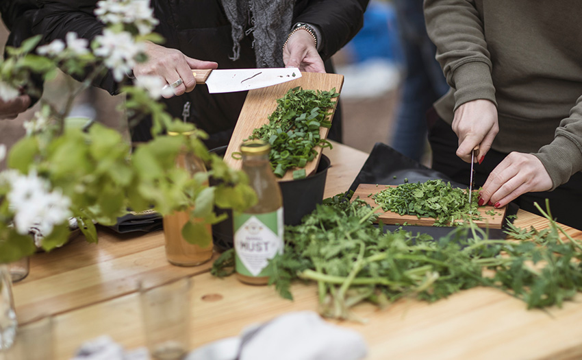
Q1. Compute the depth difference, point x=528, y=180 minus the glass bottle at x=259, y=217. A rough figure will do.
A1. 0.3 m

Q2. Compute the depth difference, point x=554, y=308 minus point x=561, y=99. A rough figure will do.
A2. -0.5 m

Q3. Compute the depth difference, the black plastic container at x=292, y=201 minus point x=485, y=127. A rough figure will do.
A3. -0.3 m

